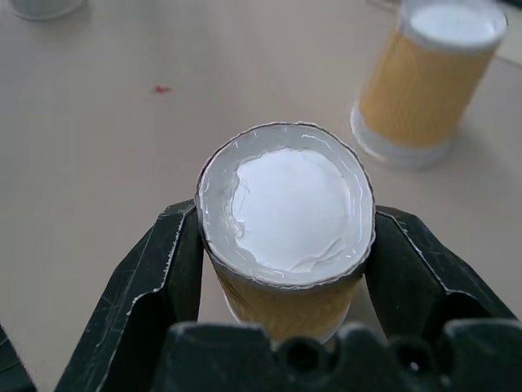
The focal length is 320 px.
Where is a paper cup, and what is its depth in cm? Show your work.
Pixel: (285, 203)
Opposite edges: (201, 233), (373, 230)
Size in pixels = √((373 − 201)² + (233 − 230)²) = 172 px
Actual size ≈ 4.6 cm
Distance from the camera = focal length × actual size / size in pixels = 320 × 4.6 / 172 = 8.6 cm
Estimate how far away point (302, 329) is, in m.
0.09
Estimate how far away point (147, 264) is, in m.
0.07
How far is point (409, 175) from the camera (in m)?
0.20
